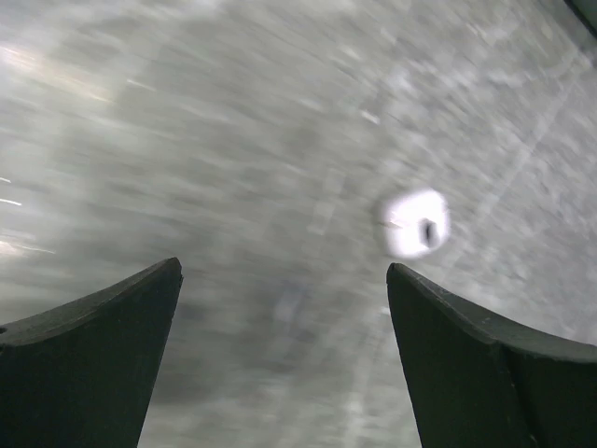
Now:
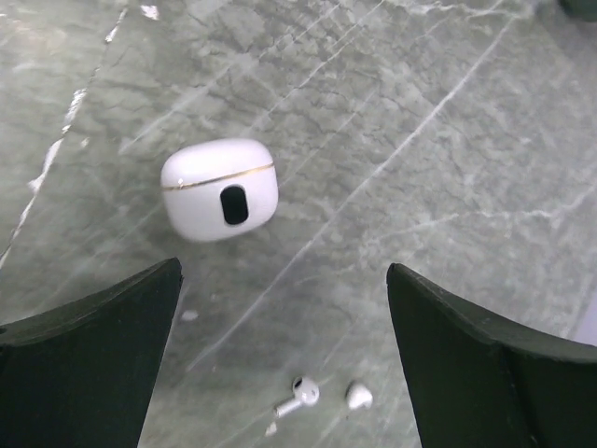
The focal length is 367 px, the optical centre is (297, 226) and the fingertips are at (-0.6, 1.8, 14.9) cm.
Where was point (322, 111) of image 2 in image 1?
[462, 164]
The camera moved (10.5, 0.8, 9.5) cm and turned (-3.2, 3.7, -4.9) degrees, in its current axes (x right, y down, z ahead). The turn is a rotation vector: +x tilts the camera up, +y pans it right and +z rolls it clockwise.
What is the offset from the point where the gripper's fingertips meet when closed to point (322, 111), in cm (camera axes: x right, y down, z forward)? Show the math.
In image 1: (462, 164)
Lens distortion: small
Without the rotation = (462, 164) rotated by (3.2, -3.7, 4.9) degrees = (441, 158)
Disparity in x = 441 − 322 = 119 px
Pixels from centre = 441 − 297 = 144 px
Depth = (focal length × move right − pixels from centre × move ahead) ÷ disparity = (367 × 10.5 − 144 × 9.5) ÷ 119 = (3853.5 − 1368) ÷ 119 = 2485.5 ÷ 119 = 20.9 cm
Right of the camera = (x − centre x) × depth ÷ focal length = (322 − 297) × 20.9 ÷ 367 = 1.4 cm
Down from the camera = (y − centre y) × depth ÷ focal length = (111 − 226) × 20.9 ÷ 367 = -6.5 cm
Offset = (right, down, depth) − fingertips = (1.4, -6.5, 20.9) − (-0.6, 1.8, 14.9) = (2.0, -8.3, 6.0) cm
Would the fingertips close on that exact spot? no
